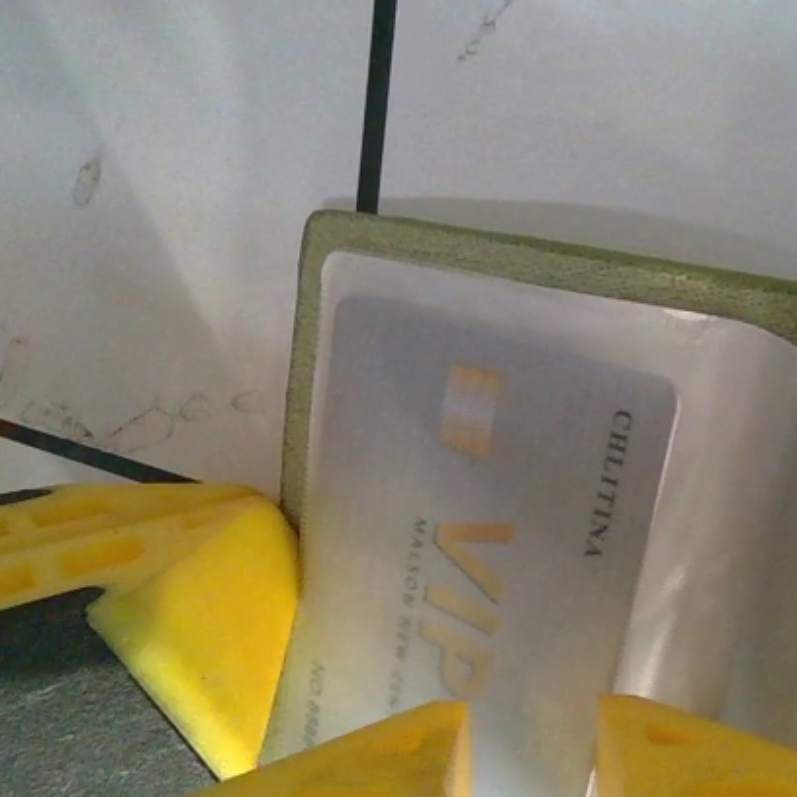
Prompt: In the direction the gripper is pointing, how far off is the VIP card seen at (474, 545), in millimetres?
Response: 14

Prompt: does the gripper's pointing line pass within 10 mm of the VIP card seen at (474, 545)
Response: No.

